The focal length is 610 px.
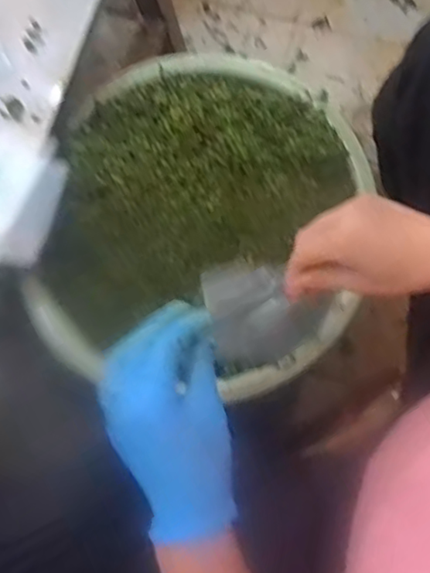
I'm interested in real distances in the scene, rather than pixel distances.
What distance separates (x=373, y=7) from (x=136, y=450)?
955 mm

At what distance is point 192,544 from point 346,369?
0.586m

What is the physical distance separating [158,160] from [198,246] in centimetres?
9.5

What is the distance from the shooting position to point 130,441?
44.0 cm

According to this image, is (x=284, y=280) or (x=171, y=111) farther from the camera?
(x=171, y=111)

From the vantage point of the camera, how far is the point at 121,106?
66.3cm

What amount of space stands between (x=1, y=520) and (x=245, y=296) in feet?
1.033

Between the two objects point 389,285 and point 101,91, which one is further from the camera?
point 101,91

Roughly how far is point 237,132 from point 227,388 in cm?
26.0

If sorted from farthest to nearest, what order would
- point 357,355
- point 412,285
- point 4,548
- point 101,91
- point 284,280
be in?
1. point 357,355
2. point 101,91
3. point 4,548
4. point 284,280
5. point 412,285

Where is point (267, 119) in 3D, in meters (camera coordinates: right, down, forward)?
(0.057, -0.182, 0.646)

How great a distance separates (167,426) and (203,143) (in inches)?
11.89

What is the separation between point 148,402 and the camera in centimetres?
43.0

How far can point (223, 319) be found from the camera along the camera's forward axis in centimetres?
48.6

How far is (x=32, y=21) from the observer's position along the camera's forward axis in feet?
2.086

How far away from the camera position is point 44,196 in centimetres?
58.7

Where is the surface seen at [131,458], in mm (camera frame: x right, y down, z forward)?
(-54, 113, 446)

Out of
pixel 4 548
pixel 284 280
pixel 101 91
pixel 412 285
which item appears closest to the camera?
pixel 412 285

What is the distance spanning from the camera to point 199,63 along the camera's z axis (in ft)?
2.317

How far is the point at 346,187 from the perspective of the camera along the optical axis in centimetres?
62.4

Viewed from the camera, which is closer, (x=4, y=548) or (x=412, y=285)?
(x=412, y=285)

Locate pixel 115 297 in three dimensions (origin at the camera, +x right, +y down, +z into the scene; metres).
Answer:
(-0.095, 0.008, 0.628)

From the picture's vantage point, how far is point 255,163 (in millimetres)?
618
